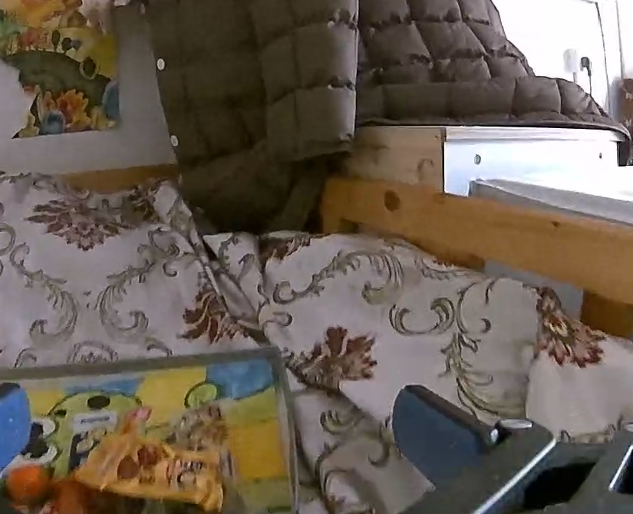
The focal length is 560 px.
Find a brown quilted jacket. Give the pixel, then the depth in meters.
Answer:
(282, 41), 0.772 meters

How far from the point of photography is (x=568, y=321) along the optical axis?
39.7cm

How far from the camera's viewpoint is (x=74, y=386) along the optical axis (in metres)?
0.562

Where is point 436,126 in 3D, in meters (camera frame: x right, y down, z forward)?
(0.146, -0.152, 0.658)

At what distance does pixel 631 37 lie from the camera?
1.979 m

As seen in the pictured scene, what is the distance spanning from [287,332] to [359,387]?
20.0 centimetres

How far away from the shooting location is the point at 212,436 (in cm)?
43.6

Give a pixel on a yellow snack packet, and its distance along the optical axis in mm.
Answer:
[152, 467], 366 mm

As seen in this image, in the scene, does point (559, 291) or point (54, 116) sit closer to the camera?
point (559, 291)

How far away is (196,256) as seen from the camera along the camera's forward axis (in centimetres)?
81.6

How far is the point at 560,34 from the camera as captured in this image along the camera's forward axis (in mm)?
1758

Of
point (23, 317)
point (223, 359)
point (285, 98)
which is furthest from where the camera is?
point (285, 98)

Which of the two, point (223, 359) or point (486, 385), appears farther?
point (223, 359)

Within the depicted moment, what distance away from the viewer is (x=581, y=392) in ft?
1.092

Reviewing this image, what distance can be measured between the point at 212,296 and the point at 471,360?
1.230 feet

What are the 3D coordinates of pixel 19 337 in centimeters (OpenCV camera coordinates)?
(-36.2, 10.1, 62.7)

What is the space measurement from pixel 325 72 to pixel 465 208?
29.2cm

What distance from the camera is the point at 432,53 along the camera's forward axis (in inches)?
33.47

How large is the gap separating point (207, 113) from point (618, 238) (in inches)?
27.12
